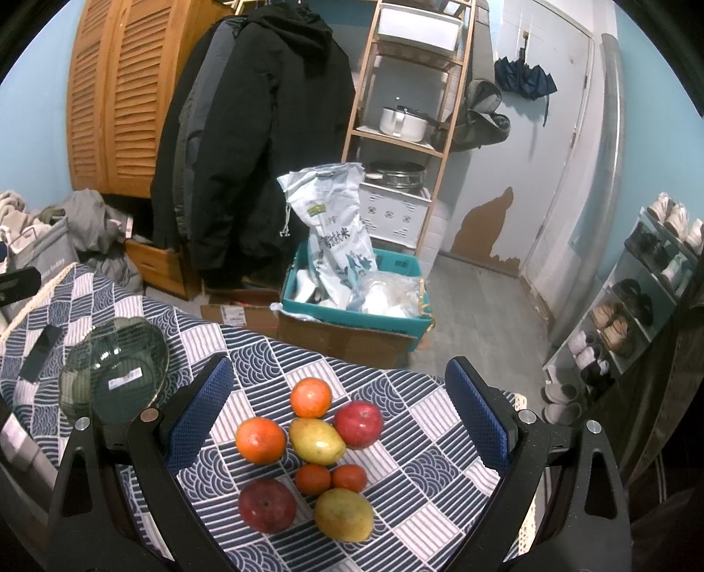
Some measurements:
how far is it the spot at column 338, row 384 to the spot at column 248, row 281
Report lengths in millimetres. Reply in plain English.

The spot at column 248, row 281 lies at a distance from the spot at column 338, row 384 of about 666 mm.

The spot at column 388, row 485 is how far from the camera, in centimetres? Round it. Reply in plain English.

In this image, the depth of the spot at column 388, row 485 is roughly 30 cm.

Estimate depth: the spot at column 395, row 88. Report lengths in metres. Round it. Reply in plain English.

Along the camera's viewing axis, the spot at column 395, row 88 is 0.81 m out.

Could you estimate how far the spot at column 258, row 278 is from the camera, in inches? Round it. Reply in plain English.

In this image, the depth of the spot at column 258, row 278 is roughly 38 in.

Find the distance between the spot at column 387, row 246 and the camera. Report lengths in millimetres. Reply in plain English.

Seen from the camera, the spot at column 387, row 246 lies at a depth of 839 mm.

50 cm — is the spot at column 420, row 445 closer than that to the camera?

yes

